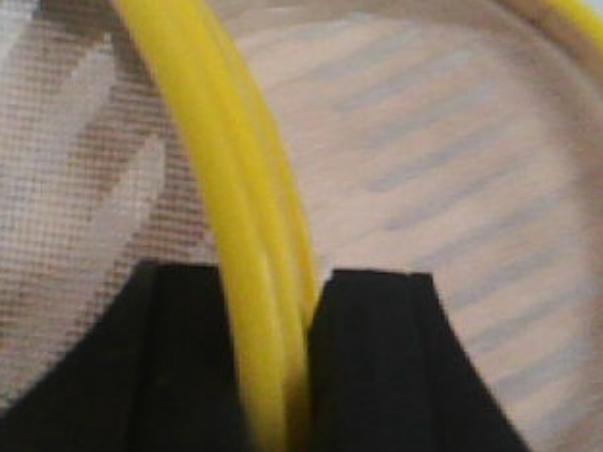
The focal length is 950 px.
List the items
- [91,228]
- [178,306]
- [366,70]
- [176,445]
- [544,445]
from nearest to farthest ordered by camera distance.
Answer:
[176,445] < [178,306] < [91,228] < [544,445] < [366,70]

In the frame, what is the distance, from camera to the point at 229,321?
103 millimetres

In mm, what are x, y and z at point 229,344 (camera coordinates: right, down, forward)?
(-7, 12, 99)

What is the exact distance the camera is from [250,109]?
103 millimetres

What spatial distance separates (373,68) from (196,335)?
215 millimetres

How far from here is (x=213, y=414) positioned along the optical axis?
9.0cm

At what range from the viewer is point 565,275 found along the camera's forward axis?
0.288 m

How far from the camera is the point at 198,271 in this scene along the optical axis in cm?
11.2

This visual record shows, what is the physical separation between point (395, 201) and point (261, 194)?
0.663 feet

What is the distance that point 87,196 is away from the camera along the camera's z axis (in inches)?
5.49

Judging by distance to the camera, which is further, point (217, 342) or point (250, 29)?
point (250, 29)

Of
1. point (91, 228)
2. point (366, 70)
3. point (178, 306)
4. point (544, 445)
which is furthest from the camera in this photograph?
point (366, 70)

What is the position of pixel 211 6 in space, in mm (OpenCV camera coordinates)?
(-29, -71, 301)

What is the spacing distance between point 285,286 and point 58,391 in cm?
2.4

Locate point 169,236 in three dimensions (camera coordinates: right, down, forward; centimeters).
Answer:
(-1.9, 0.1, 13.7)

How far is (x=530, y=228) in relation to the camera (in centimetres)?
29.2

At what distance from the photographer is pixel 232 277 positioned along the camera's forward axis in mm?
96

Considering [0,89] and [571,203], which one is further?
[571,203]

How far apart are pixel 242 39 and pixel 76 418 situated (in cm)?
23.4

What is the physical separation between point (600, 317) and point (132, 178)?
0.609 ft

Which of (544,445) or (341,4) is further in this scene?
(341,4)

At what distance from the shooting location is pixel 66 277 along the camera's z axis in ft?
0.459
